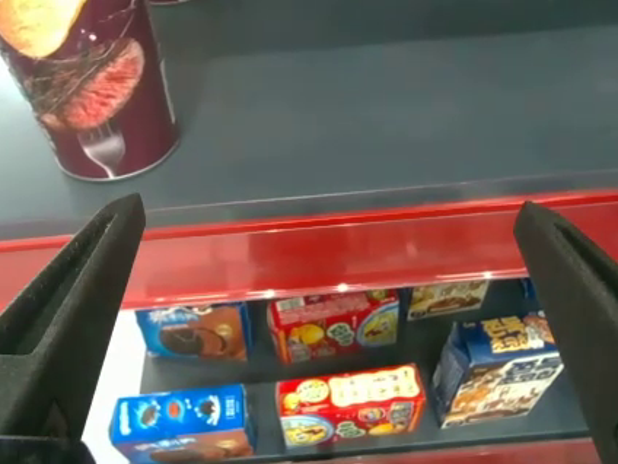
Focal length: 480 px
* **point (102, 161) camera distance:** 22 centimetres
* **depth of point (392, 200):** 22 centimetres
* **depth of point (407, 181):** 22 centimetres
